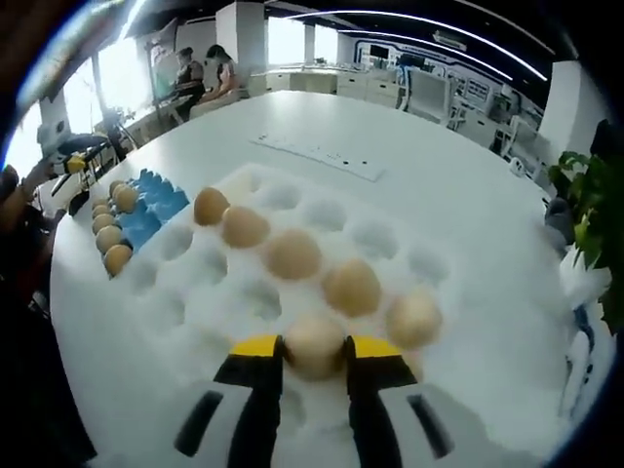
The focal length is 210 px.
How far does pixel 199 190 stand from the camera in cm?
27.3

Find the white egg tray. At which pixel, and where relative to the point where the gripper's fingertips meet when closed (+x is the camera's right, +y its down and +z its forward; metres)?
(322,214), offset (-0.004, -0.079, 0.067)

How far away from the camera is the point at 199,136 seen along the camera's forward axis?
0.44 metres

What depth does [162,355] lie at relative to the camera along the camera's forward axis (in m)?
0.10

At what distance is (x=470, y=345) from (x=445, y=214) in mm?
184

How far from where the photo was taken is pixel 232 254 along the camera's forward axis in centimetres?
16.0

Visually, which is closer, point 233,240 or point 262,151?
point 233,240

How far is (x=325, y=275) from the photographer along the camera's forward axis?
0.14 m

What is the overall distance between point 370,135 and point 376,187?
0.22 meters

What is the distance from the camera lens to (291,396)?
0.10 meters

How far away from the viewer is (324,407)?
0.10 meters

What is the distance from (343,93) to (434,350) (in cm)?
277.2

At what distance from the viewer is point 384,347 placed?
8.9cm

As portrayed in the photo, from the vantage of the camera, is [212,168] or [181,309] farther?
[212,168]

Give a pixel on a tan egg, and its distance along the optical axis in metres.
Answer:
[314, 341], 0.099 metres

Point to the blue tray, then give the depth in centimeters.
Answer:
(146,223), 19.0 centimeters

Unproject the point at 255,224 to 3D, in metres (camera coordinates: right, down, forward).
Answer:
(-0.050, -0.013, 0.169)

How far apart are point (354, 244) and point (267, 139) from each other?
1.082 feet

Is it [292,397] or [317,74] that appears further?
[317,74]

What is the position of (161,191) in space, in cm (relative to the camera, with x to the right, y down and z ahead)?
(-22.5, -7.1, 23.3)
